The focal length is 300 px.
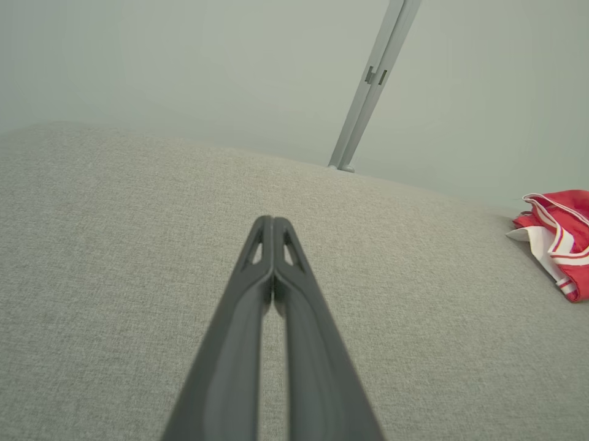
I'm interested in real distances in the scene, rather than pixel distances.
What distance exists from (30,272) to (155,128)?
0.532 m

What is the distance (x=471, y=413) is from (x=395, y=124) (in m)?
0.685

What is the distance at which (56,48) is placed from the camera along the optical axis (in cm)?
50.8

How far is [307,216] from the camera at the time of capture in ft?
1.112

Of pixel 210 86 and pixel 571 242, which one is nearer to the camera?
pixel 571 242

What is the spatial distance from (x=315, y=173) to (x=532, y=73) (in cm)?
70.1

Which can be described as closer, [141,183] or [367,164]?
[141,183]

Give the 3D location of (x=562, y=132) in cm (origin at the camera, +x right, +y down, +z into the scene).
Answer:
(75.3, -24.8, 87.9)

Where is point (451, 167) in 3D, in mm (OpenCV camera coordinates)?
(441, -151, 882)

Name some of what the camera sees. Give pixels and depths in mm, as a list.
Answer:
- garment [588,251]: 392 mm

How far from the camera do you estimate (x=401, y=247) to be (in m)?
0.343

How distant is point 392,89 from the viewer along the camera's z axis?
72.2 centimetres

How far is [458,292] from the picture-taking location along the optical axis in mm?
311

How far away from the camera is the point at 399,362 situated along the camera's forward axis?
0.761 ft

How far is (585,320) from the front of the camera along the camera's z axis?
34.1 centimetres

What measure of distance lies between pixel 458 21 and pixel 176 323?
0.814m

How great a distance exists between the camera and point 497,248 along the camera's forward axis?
40.8 centimetres

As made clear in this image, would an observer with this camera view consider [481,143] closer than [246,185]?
No
